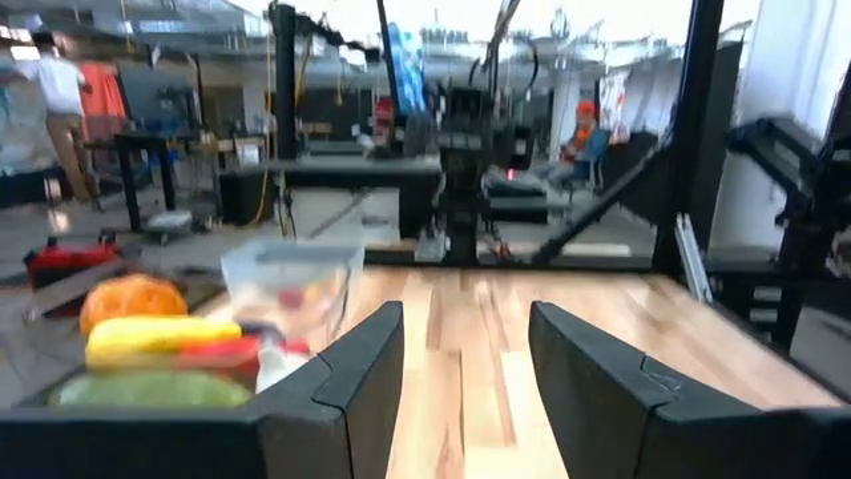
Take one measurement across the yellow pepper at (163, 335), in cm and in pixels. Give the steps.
True size: about 4.4 cm
Opposite edges: (163, 317), (163, 365)
Apparent size = 365 - 317 = 48 px
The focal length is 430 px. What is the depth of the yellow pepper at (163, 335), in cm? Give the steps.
Depth = focal length * true size / apparent size = 430 * 4.4 / 48 = 39.4 cm
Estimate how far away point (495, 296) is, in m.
0.666
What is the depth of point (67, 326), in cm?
38.6
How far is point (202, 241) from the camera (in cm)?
388.4
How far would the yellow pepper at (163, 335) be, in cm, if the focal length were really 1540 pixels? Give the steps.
Depth = focal length * true size / apparent size = 1540 * 4.4 / 48 = 141.2 cm
